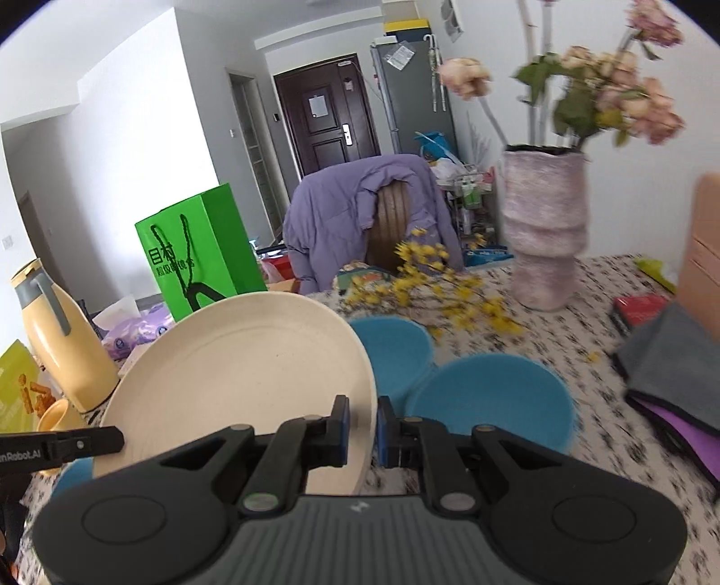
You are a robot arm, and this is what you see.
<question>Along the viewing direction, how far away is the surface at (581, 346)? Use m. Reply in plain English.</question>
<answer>The surface at (581, 346) has a depth from the camera of 0.39 meters.</answer>
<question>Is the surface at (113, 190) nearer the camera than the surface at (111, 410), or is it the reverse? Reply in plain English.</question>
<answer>Comparing the surface at (113, 190) and the surface at (111, 410), the smaller distance from the camera belongs to the surface at (111, 410).</answer>
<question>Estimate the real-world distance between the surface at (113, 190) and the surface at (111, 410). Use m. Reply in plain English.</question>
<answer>Straight-line distance, the surface at (113, 190) to the surface at (111, 410): 3.57 meters.</answer>
